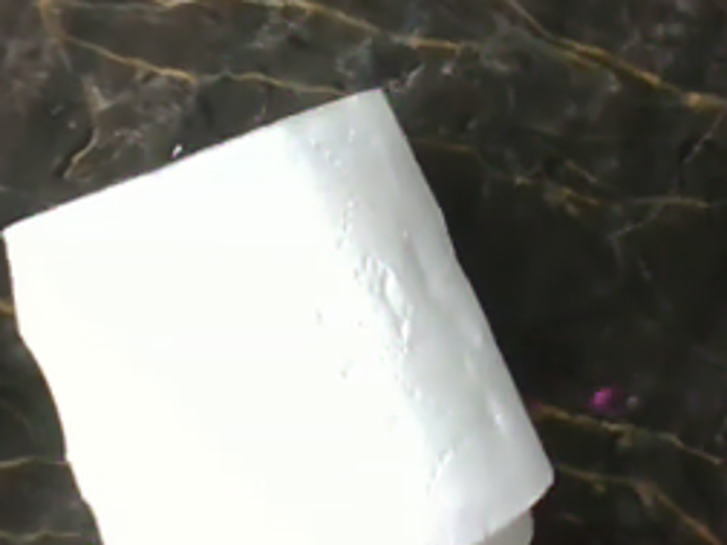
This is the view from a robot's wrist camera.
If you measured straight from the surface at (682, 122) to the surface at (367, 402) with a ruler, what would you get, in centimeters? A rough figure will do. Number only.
14
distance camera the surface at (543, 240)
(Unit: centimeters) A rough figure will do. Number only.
38
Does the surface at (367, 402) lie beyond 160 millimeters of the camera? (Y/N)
Y.
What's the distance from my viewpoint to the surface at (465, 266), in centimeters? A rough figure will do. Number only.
38
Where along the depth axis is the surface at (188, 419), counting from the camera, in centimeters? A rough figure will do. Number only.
29
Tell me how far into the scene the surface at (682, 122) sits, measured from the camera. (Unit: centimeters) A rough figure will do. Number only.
38
